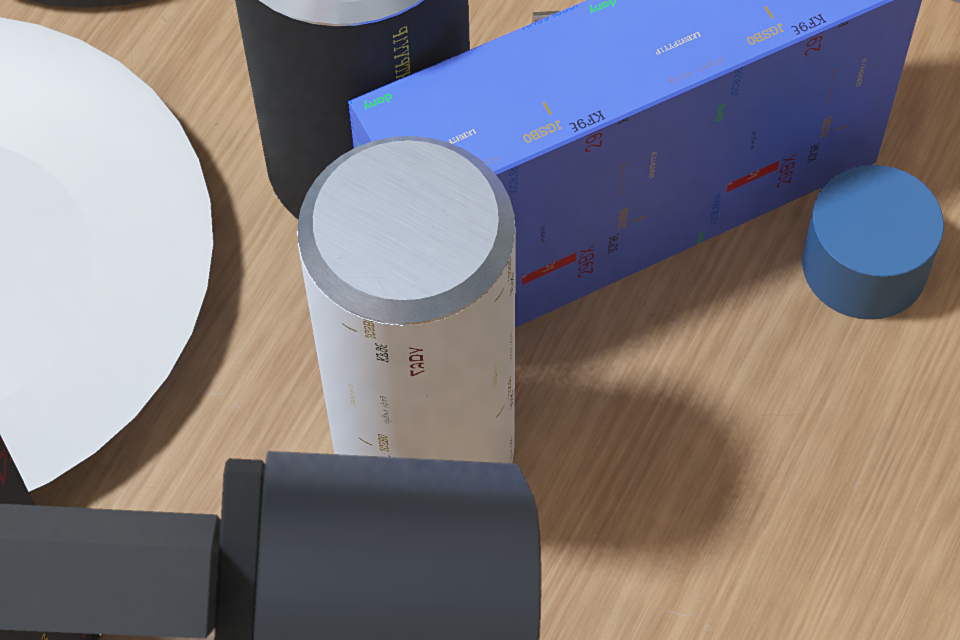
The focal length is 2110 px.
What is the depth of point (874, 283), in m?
0.628
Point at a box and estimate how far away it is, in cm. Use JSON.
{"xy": [654, 123], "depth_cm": 58.3}
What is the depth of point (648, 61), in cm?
58.1
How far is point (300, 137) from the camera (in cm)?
61.3
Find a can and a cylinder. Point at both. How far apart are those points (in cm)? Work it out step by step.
Can: at (413, 301), depth ≈ 50.0 cm
Cylinder: at (872, 241), depth ≈ 62.9 cm
Offset across the image ≈ 13.4 cm
Depth offset = 62.9 − 50.0 = 12.9 cm
Distance = √(offset across the image² + depth offset²) = √(13.4² + 12.9²) = 18.6 cm
